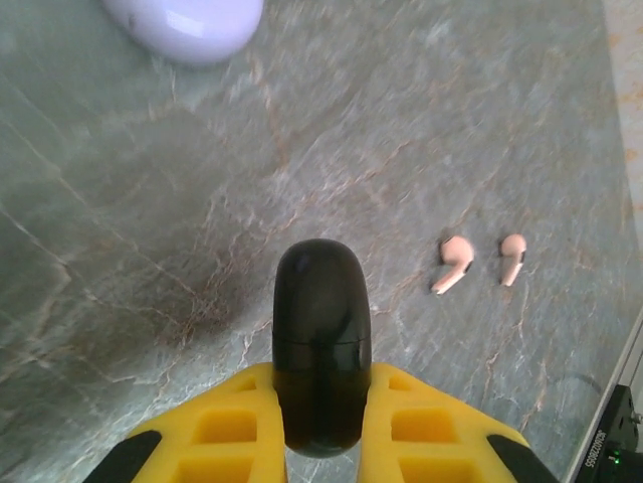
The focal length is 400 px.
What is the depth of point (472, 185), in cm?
23.1
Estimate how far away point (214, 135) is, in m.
0.127
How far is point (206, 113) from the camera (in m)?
0.126
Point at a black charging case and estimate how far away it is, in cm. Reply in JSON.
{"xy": [319, 322], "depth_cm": 7.4}
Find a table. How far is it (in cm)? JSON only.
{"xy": [151, 252], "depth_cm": 11.3}
